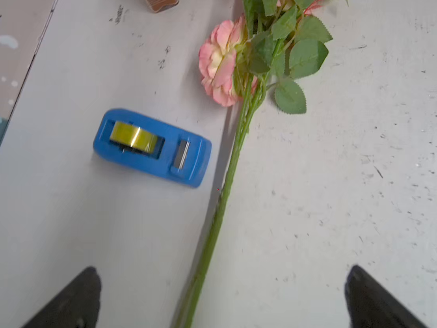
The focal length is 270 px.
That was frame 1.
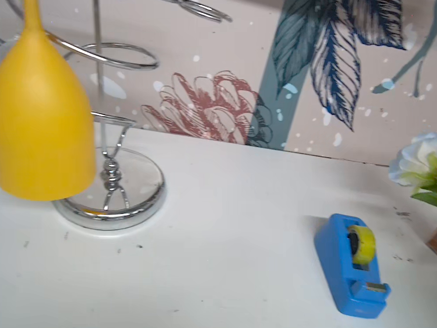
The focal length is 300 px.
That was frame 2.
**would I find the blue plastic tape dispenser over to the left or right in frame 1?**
left

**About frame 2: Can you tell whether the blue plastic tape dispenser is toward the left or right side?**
right

